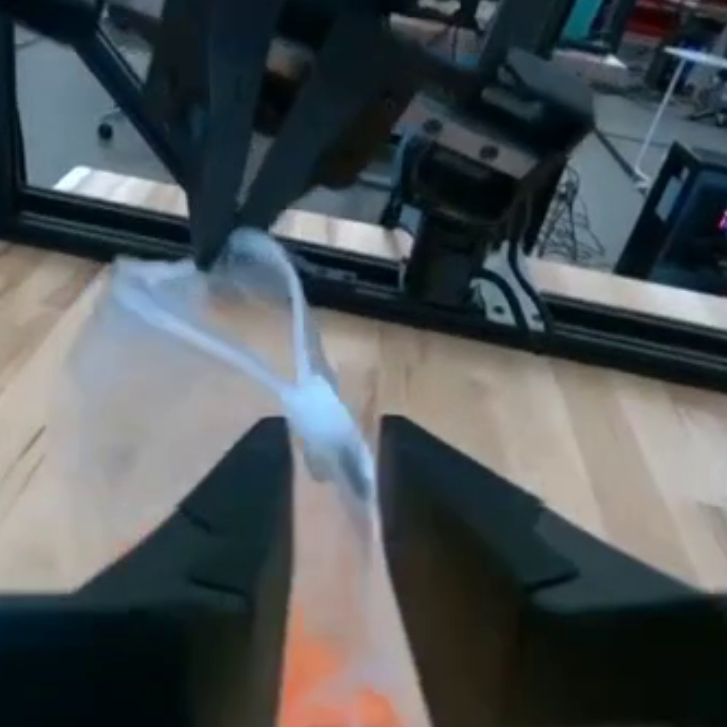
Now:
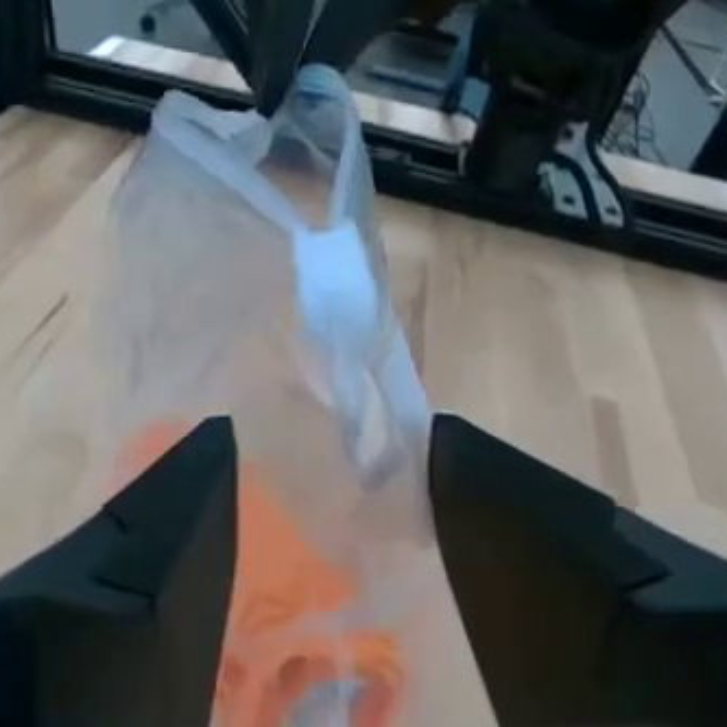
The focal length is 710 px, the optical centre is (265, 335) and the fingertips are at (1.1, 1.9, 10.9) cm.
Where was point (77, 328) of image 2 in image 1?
[53, 461]
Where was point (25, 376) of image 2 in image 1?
[11, 501]
